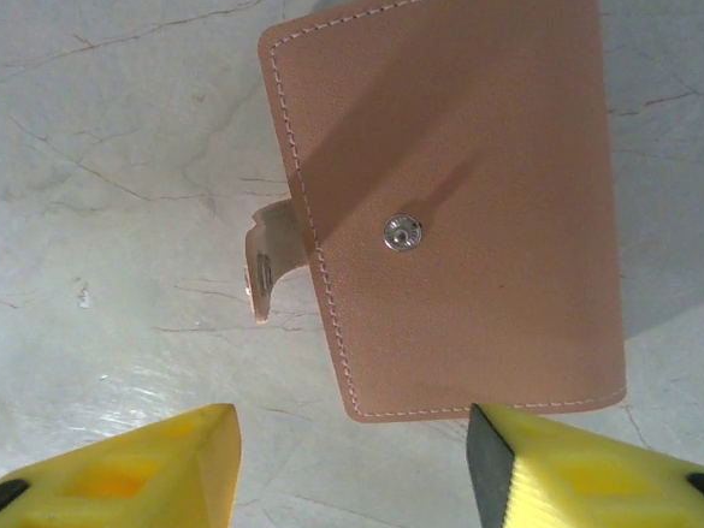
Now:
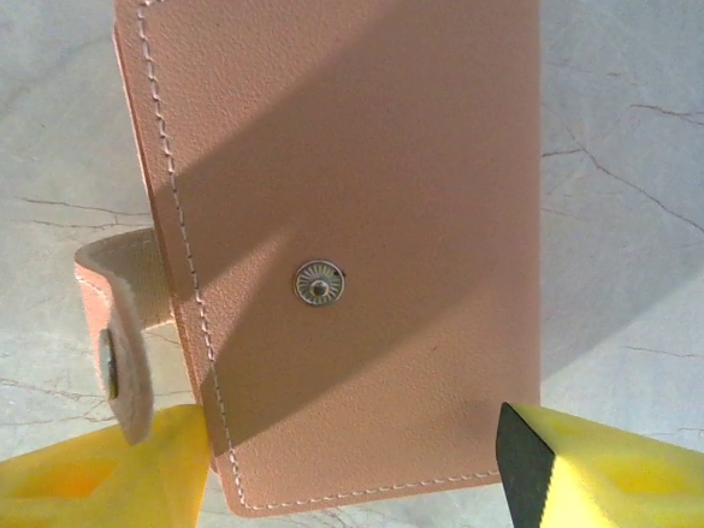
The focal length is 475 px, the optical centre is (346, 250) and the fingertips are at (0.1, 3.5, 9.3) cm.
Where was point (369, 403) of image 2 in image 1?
[449, 332]
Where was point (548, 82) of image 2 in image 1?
[645, 31]
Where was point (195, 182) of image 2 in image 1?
[312, 162]
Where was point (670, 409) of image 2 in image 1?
out of view
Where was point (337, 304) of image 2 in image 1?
[416, 250]
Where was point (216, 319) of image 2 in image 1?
[329, 262]
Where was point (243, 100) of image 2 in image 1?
[340, 101]
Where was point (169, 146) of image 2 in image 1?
[293, 138]
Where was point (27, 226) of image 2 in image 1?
[242, 196]
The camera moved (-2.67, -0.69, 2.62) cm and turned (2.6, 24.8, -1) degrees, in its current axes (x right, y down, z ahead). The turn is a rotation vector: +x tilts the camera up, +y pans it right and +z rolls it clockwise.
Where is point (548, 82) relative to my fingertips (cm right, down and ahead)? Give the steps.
Same point in image 1: (645, 31)
Lens distortion: small
With the camera's turn undone = (645, 31) rotated by (-2.6, -24.8, 1) degrees = (408, 89)
Parallax in x = 408 - 548 = -140 px
Pixels from centre = 408 - 346 = 62 px
Depth = (focal length · move right - pixels from centre · move ahead) / parallax = (475 · (-2.67) - 62 · 2.62) / (-140) = (-1268.25 - 162.44) / (-140) = -1430.69 / (-140) = 10.2 cm
Right of the camera = (x - centre x) · depth / focal length = (548 - 346) · 10.2 / 475 = 4.3 cm
Down from the camera = (y - centre y) · depth / focal length = (82 - 250) · 10.2 / 475 = -3.6 cm
From the fingertips = (right, down, depth) - fingertips = (4.3, -3.6, 10.2) - (0.1, 3.5, 9.3) = (4.2, -7.1, 0.9) cm
Between the fingers? no
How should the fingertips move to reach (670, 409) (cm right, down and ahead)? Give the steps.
Same point in image 1: out of view, so can't triangulate
Depth by eye ≈ 13.3 cm
Right of the camera = (x - centre x) · depth / focal length = (670 - 346) · 13.3 / 475 = 9.1 cm
Down from the camera = (y - centre y) · depth / focal length = (409 - 250) · 13.3 / 475 = 4.5 cm
From the fingertips = (right, down, depth) - fingertips = (9.1, 4.5, 13.3) - (0.1, 3.5, 9.3) = (9.0, 1.0, 4.0) cm
Between the fingers? no
